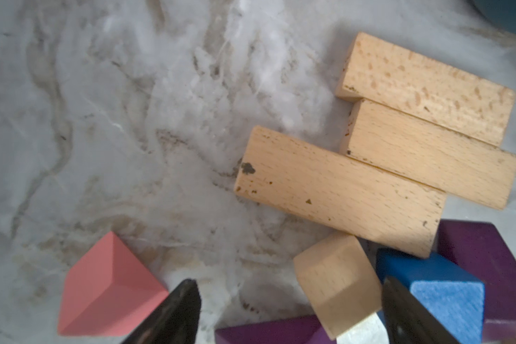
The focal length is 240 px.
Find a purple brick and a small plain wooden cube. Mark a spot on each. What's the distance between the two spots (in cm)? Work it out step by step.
Purple brick: pixel (275, 338), depth ~ 10.0 cm
Small plain wooden cube: pixel (338, 283), depth ~ 9.1 cm
Difference in the image plane ~ 3.6 cm
Depth difference = 10.0 - 9.1 = 0.9 cm
Straight-line distance = sqrt(difference in the image plane**2 + depth difference**2) = sqrt(3.6**2 + 0.9**2) = 3.7 cm
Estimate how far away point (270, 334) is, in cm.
10.2
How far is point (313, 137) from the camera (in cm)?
11.0
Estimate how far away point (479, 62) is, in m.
0.114
